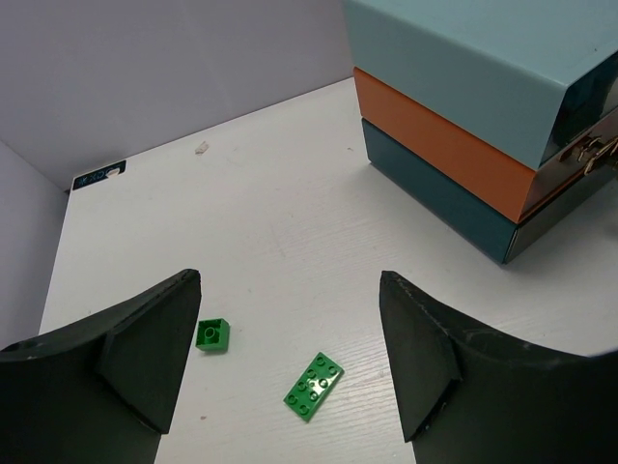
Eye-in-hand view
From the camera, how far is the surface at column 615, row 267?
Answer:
38.4 centimetres
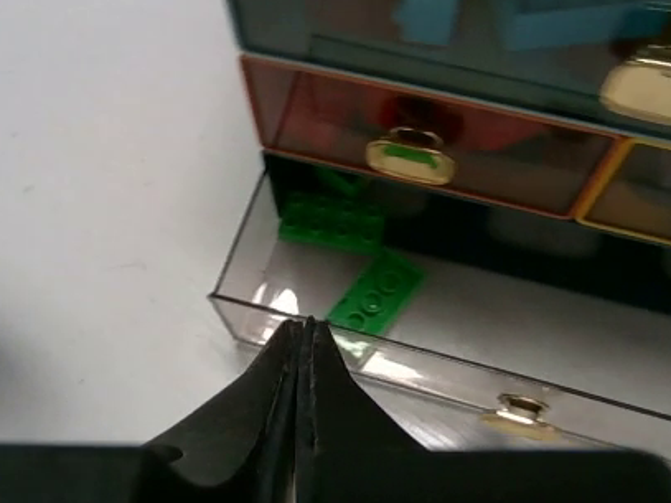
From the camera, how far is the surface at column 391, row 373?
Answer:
37.4 centimetres
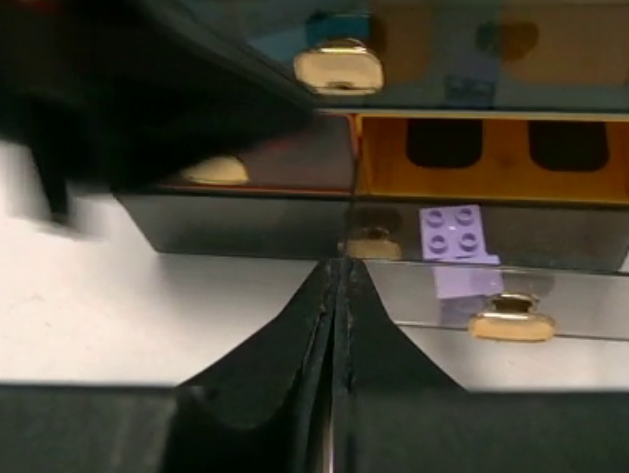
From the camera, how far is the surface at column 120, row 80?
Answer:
19.8 centimetres
